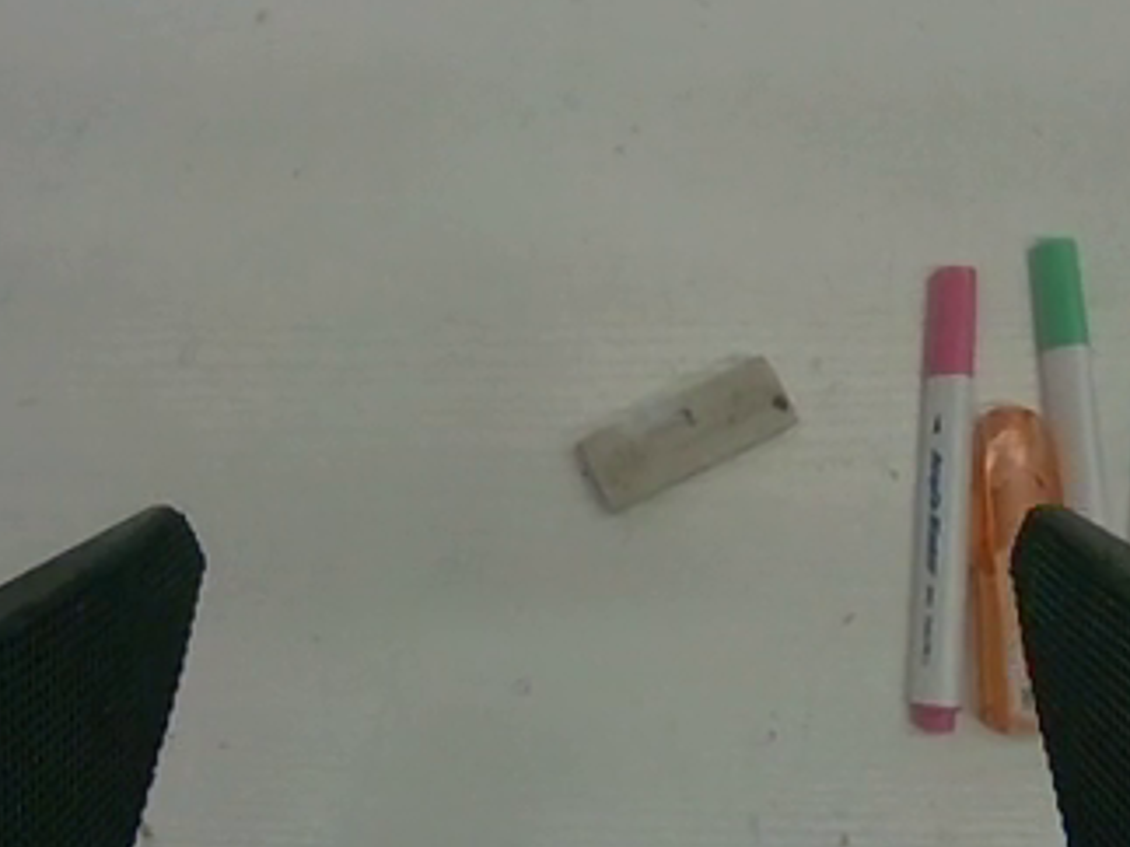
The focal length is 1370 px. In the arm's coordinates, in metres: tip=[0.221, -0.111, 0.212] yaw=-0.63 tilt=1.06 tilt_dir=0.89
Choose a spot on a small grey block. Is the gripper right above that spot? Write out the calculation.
Small grey block: pixel (683, 435)
Spot straight below the gripper: (547, 647)
Error right in the picture ~ 0.034 m
Error up in the picture ~ 0.054 m
Picture right, in the arm's axes = (cos(yaw), sin(yaw)) = (cos(-0.63), sin(-0.63)) = (0.808, -0.589)
Picture up, in the arm's axes = (-sin(yaw), cos(yaw)) = (0.589, 0.808)
Move = error right * picture right + error up * picture up = 0.034 * (0.808, -0.589) + 0.054 * (0.589, 0.808) = (0.059, 0.024) m
New position = tip + move = (0.221, -0.111) + (0.059, 0.024) = (0.280, -0.087) m
Distance to move = sqrt(0.059**2 + 0.024**2) = 0.064 m
Lined up (within 0.02 m)? 0.064 >= 0.02, so no
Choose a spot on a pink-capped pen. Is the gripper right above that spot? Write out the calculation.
Pink-capped pen: pixel (942, 495)
Spot straight below the gripper: (547, 647)
Error right in the picture ~ 0.102 m
Error up in the picture ~ 0.040 m
Picture right, in the arm's axes = (cos(yaw), sin(yaw)) = (cos(-0.63), sin(-0.63)) = (0.808, -0.589)
Picture up, in the arm's axes = (-sin(yaw), cos(yaw)) = (0.589, 0.808)
Move = error right * picture right + error up * picture up = 0.102 * (0.808, -0.589) + 0.040 * (0.589, 0.808) = (0.106, -0.028) m
New position = tip + move = (0.221, -0.111) + (0.106, -0.028) = (0.327, -0.139) m
Distance to move = sqrt(0.106**2 + (-0.028)**2) = 0.110 m
Lined up (within 0.02 m)? 0.110 >= 0.02, so no
